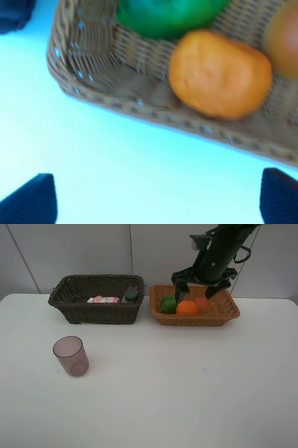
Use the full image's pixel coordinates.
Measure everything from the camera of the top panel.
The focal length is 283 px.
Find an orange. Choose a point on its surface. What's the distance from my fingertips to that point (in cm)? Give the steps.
Where the fingertips would meet: at (155, 183), depth ≈ 12.0 cm
Orange: at (218, 72), depth ≈ 19.5 cm
Ahead = object depth - fingertip depth = 19.5 - 12.0 = 7.5 cm
Right of the fingertips ≈ 4.4 cm
Down from the fingertips ≈ -5.8 cm
Distance = √(ahead² + right² + down²) = √(7.5² + 4.4² + (-5.8)²) = 10.5 cm
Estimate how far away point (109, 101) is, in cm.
20.5
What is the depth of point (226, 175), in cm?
27.4
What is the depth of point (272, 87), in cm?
25.8
